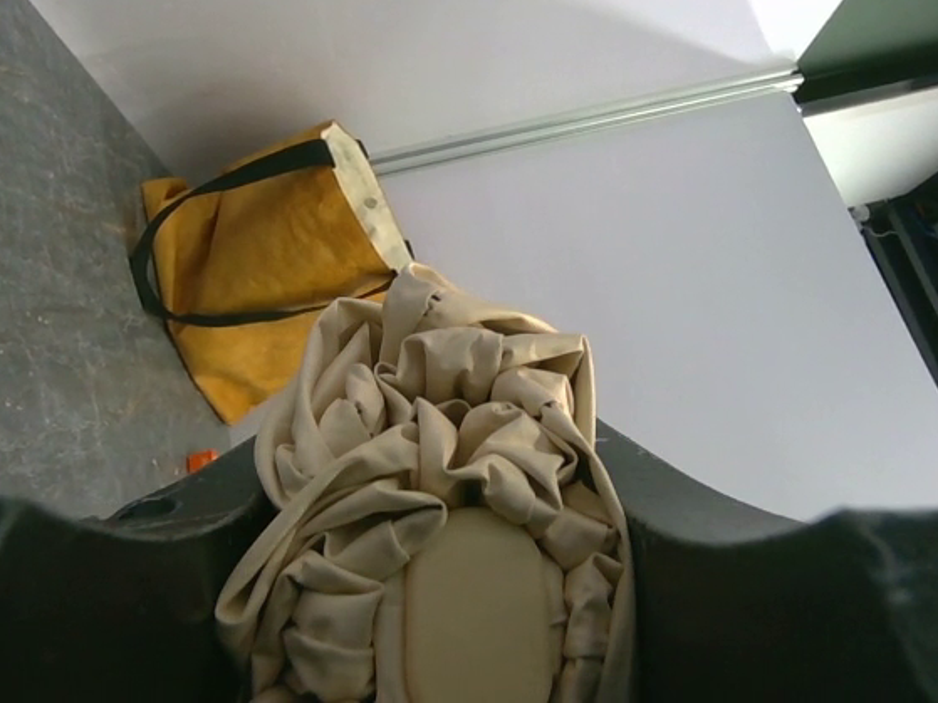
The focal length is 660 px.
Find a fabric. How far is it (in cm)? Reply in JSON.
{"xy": [432, 401], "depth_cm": 9.8}
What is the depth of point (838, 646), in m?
0.04
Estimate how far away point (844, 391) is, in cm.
87.0
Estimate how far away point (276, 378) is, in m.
0.81
